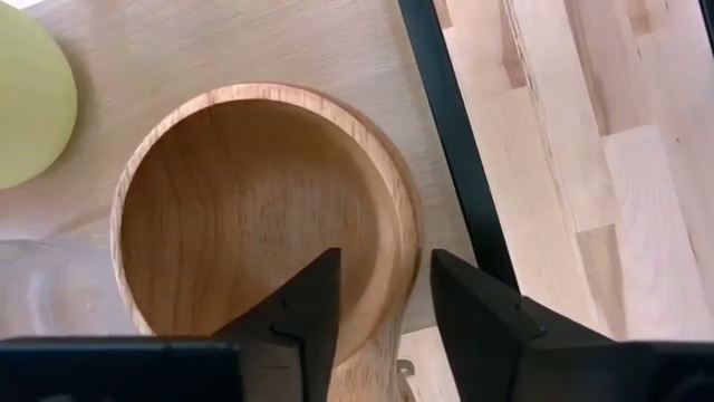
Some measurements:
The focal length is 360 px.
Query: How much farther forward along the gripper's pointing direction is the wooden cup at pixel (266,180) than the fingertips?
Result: 0.028 meters
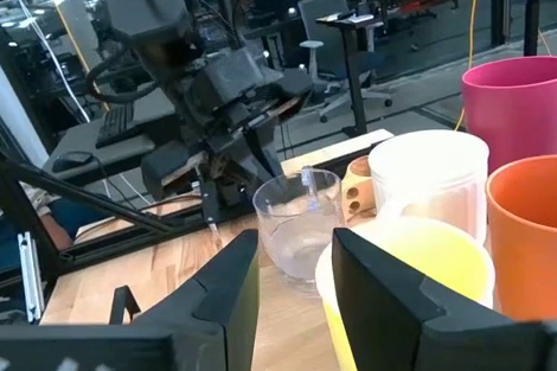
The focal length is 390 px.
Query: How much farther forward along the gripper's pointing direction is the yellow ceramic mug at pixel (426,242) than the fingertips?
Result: 0.096 meters
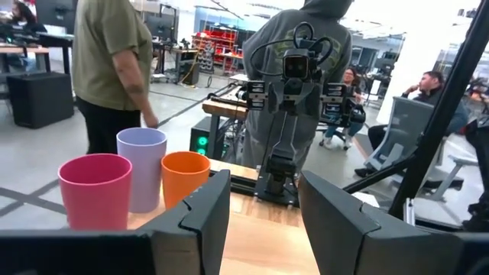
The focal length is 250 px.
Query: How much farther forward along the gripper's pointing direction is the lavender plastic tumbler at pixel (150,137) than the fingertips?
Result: 0.302 meters
